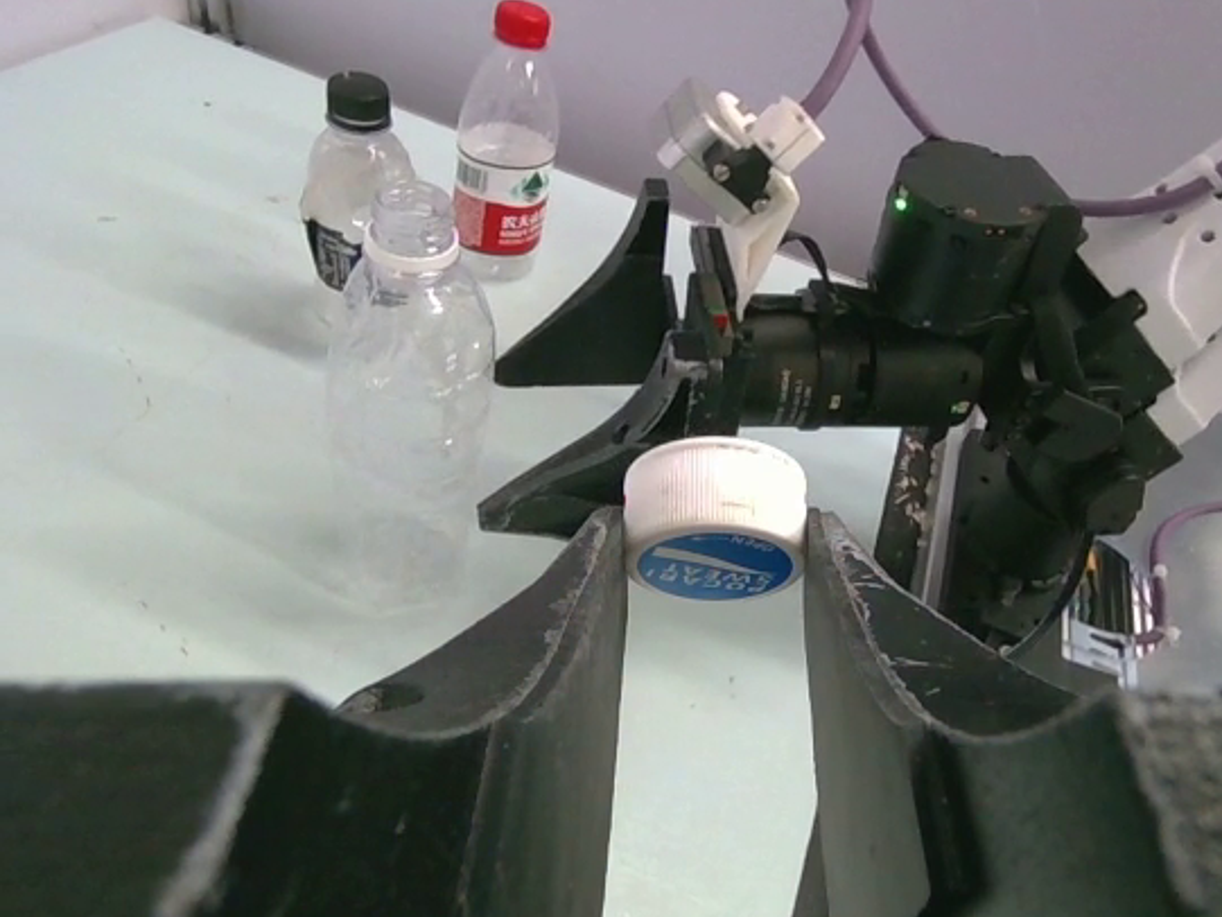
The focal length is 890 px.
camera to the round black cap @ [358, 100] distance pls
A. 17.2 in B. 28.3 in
A. 17.2 in
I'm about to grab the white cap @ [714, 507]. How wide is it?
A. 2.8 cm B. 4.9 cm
A. 2.8 cm
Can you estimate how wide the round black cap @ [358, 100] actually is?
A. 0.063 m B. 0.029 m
B. 0.029 m
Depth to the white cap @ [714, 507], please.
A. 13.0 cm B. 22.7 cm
A. 13.0 cm
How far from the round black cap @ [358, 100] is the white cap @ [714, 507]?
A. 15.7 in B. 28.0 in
A. 15.7 in
